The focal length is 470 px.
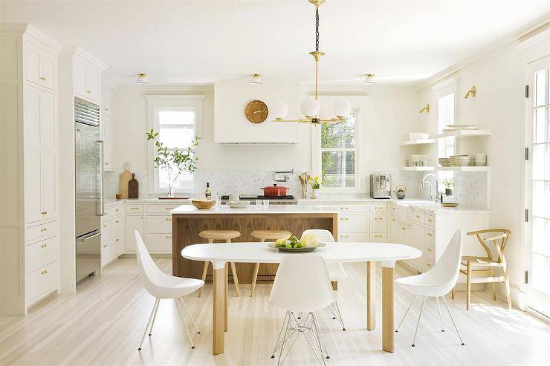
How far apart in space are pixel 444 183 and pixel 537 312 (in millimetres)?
2315

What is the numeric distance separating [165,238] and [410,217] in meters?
3.63

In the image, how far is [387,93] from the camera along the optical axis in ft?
25.5

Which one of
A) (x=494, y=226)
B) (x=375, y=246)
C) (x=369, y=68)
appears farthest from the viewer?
(x=369, y=68)

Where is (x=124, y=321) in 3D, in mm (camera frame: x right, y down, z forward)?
(-1353, 1249, 4203)

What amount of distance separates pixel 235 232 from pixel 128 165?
343cm

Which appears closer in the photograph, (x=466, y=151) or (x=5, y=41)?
(x=5, y=41)

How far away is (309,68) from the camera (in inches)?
251

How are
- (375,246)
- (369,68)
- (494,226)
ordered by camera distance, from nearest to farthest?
(375,246) → (494,226) → (369,68)

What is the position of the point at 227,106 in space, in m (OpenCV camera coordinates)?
(-0.74, -1.18, 7.19)

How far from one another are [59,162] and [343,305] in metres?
3.41

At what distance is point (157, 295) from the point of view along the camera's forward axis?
355 centimetres

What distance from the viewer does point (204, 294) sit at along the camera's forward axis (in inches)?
200

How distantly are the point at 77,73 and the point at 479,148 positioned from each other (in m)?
4.72

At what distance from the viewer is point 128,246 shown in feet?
23.7

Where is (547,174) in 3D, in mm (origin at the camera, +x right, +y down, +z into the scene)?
(2480, -81, 4258)

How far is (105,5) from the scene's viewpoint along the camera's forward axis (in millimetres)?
3906

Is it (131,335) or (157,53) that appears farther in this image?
(157,53)

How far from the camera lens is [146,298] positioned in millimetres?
5012

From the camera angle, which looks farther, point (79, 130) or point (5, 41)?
point (79, 130)

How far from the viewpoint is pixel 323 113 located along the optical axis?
165 inches

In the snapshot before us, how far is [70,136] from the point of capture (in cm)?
513

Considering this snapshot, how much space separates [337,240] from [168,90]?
4.18m
